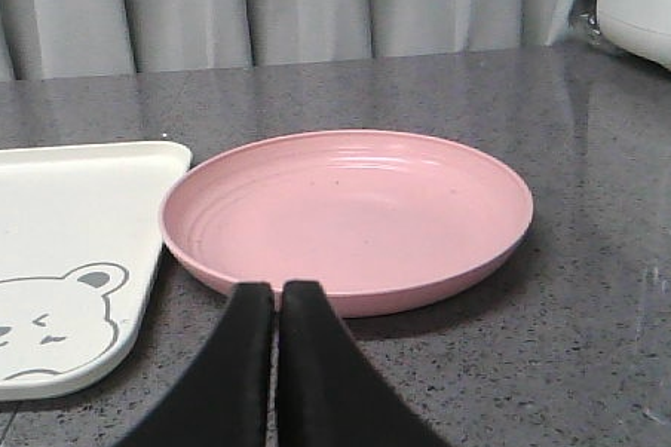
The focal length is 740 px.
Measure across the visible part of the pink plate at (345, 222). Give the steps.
Real size ≈ 18.5 cm
Edge pixels: (162, 222), (529, 222)
Size in the image = 529 - 162 = 367 px
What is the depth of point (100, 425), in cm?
28.7
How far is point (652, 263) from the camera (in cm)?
36.7
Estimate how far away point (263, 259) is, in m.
0.39
